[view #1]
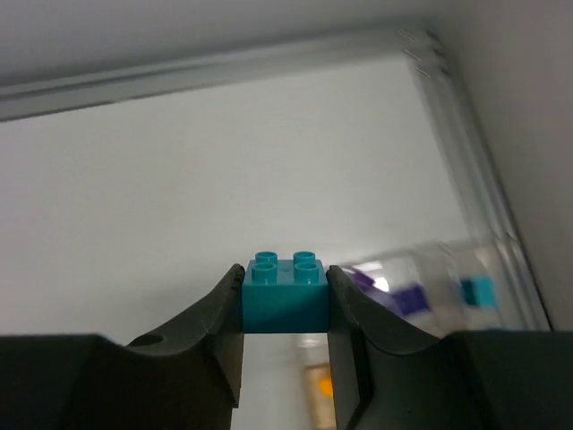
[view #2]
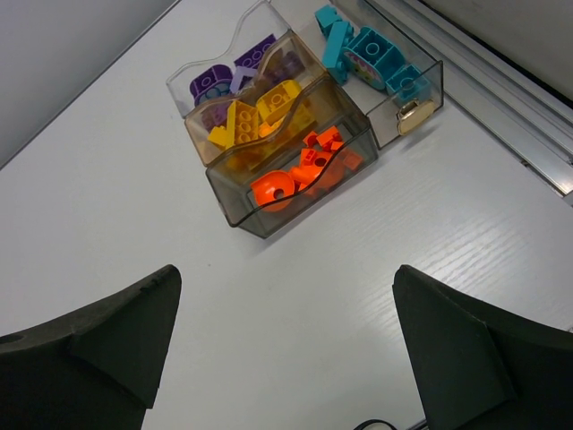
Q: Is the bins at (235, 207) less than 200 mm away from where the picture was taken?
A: No
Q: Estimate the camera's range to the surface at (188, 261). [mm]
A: 421 mm
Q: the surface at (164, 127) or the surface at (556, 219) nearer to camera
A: The surface at (556, 219)
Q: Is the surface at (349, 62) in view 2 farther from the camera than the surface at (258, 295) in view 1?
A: Yes
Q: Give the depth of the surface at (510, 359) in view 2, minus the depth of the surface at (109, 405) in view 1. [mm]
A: 29 mm
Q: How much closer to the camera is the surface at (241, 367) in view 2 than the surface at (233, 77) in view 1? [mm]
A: 75 mm
